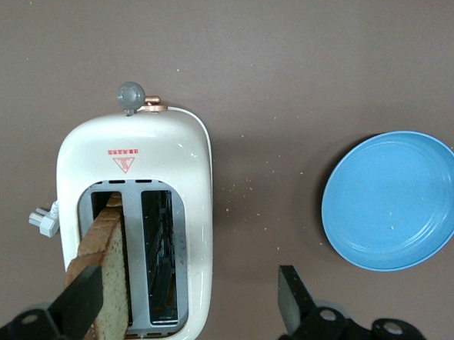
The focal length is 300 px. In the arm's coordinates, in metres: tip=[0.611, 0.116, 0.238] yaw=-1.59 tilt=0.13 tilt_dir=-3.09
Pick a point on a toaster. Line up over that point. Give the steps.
Toaster: at (147, 153)
Spot straight below the gripper: (197, 210)
Gap right in the picture ≈ -0.038 m
Gap up in the picture ≈ 0.050 m
Picture right, in the arm's axes = (cos(yaw), sin(yaw)) = (cos(-1.59), sin(-1.59)) = (-0.019, -1.000)
Picture up, in the arm's axes = (-sin(yaw), cos(yaw)) = (1.000, -0.019)
Move = gap right * picture right + gap up * picture up = -0.038 * (-0.019, -1.000) + 0.050 * (1.000, -0.019) = (0.051, 0.037) m
Target = tip + move = (0.611, 0.116) + (0.051, 0.037) = (0.662, 0.153) m
Length of the move = sqrt(0.051^2 + 0.037^2) = 0.063 m
Lined up before the move (within 0.02 m)? 0.063 >= 0.02, so no
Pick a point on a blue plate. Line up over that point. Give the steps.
Blue plate: at (388, 201)
Spot straight below the gripper: (197, 210)
Gap right in the picture ≈ 0.262 m
Gap up in the picture ≈ -0.059 m (as if seen from straight overhead; perspective puts the point's pixel above the landing spot)
Picture right, in the arm's axes = (cos(yaw), sin(yaw)) = (cos(-1.59), sin(-1.59)) = (-0.019, -1.000)
Picture up, in the arm's axes = (-sin(yaw), cos(yaw)) = (1.000, -0.019)
Move = gap right * picture right + gap up * picture up = 0.262 * (-0.019, -1.000) + (-0.059) * (1.000, -0.019) = (-0.064, -0.261) m
Target = tip + move = (0.611, 0.116) + (-0.064, -0.261) = (0.547, -0.145) m
Length of the move = sqrt((-0.064)^2 + (-0.261)^2) = 0.269 m
Lined up before the move (within 0.02 m)? 0.269 >= 0.02, so no
